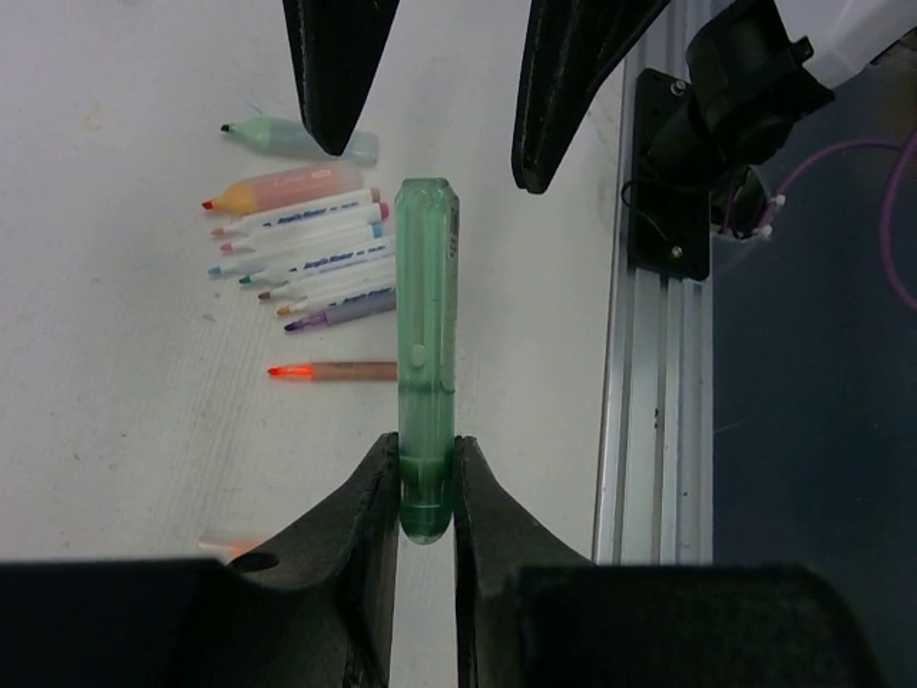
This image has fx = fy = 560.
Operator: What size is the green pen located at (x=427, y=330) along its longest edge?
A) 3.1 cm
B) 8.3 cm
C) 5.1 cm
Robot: B) 8.3 cm
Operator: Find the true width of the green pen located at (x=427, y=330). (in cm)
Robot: 1.3 cm
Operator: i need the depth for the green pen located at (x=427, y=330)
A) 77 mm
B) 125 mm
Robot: B) 125 mm
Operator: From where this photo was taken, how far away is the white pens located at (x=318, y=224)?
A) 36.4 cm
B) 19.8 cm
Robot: A) 36.4 cm
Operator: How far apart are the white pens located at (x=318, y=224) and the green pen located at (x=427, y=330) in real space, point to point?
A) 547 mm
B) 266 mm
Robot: B) 266 mm
